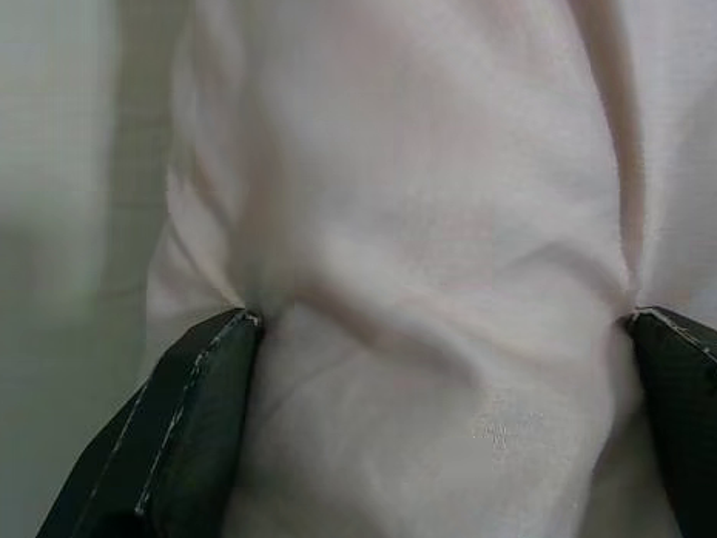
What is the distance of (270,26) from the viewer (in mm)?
94

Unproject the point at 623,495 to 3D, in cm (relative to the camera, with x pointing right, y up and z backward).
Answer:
(3.9, -3.3, -9.0)

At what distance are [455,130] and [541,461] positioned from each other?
0.047m

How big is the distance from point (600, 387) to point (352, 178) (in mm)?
48

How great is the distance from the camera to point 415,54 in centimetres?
8.7

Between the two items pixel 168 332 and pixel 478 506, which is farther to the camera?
pixel 168 332

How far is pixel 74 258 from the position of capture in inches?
6.40

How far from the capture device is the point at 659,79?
0.313ft

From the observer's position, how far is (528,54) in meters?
0.090

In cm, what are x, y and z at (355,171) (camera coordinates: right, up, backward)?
(0.0, 1.4, -8.9)

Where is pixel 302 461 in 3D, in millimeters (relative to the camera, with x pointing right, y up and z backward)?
(-8, -26, -87)

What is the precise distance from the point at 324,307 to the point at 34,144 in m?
0.123

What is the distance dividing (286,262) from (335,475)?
3.1 centimetres

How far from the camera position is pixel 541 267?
0.092m

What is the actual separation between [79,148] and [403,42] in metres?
0.117

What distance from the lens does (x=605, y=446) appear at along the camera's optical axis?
0.090m

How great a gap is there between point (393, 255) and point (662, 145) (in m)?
0.048

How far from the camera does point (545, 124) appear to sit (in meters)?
0.091

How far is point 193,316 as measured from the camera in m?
0.107
